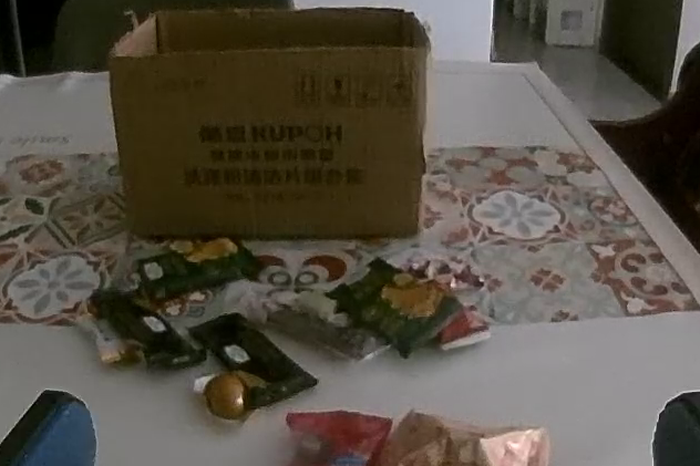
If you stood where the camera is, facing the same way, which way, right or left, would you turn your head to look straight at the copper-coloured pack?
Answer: Right.
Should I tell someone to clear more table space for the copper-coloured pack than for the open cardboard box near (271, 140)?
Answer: No.
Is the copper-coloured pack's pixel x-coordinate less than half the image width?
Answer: No.
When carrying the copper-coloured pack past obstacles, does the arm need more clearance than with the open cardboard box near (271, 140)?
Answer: No.
